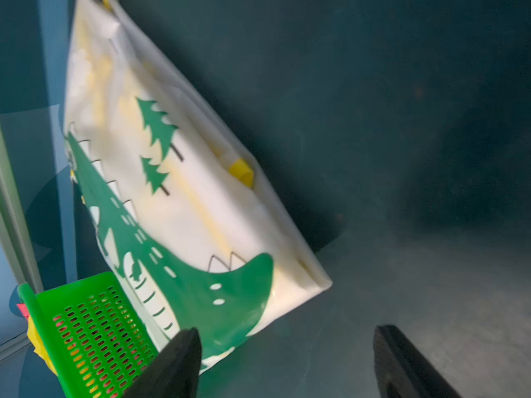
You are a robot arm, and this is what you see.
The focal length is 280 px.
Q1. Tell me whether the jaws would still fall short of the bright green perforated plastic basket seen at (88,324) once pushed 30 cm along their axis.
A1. No.

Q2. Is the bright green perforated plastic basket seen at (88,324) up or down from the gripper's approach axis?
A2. Down.

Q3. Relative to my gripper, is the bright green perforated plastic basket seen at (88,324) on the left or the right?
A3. left

